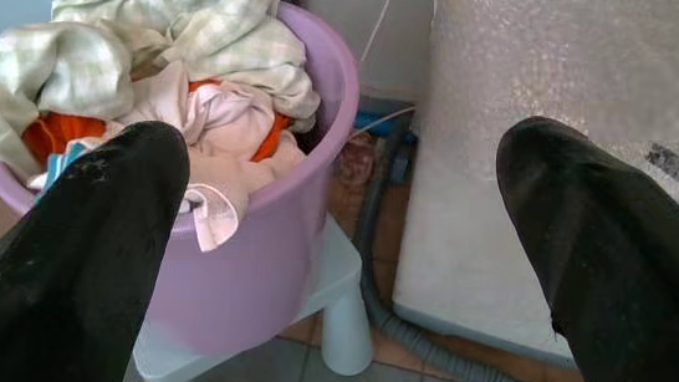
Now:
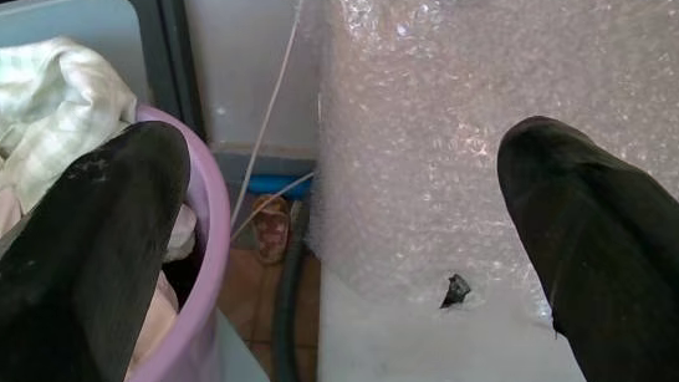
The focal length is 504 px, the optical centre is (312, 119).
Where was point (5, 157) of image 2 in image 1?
[174, 38]
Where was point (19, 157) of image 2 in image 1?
[186, 37]
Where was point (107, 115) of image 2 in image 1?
[260, 4]
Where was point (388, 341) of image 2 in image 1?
[468, 236]
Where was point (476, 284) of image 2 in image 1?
hidden
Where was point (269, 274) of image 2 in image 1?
[353, 197]
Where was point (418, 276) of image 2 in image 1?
hidden
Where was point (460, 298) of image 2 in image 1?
hidden
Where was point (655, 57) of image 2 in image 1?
out of view
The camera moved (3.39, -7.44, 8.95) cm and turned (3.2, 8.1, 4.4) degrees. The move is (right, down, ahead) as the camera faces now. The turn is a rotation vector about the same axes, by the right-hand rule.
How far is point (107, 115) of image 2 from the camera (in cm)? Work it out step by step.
Match in image 1: (260, 4)
Lens distortion: small
With the camera's turn undone = (260, 4) rotated by (-3.2, -8.1, -4.4) degrees = (180, 38)
Parallax in y = 38 - 115 = -77 px
Pixels from centre = 38 - 119 = -81 px
Depth = (focal length × move down - pixels from centre × move ahead) / parallax = (504 × (-7.44) - (-81) × 8.95) / (-77) = (-3749.76 - (-724.95)) / (-77) = -3024.81 / (-77) = 39.3 cm
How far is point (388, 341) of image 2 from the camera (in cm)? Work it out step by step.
Match in image 1: (468, 236)
Lens distortion: small
With the camera's turn undone = (468, 236) rotated by (-3.2, -8.1, -4.4) degrees = (404, 252)
Parallax in y = 252 - 341 = -89 px
Pixels from centre = 252 - 119 = 133 px
Depth = (focal length × move down - pixels from centre × move ahead) / parallax = (504 × (-7.44) - 133 × 8.95) / (-89) = (-3749.76 - 1190.35) / (-89) = -4940.11 / (-89) = 55.5 cm
